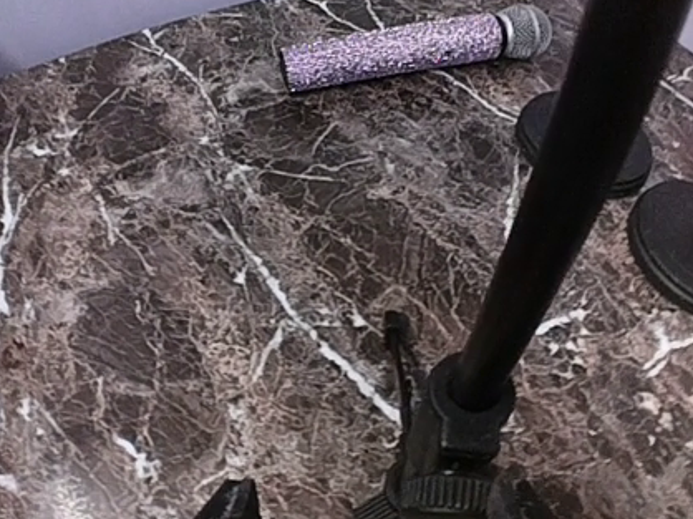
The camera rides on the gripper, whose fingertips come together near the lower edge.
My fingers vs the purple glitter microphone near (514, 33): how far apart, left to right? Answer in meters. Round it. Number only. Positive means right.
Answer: +0.12
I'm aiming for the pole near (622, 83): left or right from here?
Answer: right
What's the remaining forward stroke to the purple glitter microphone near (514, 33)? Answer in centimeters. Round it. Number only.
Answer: 41
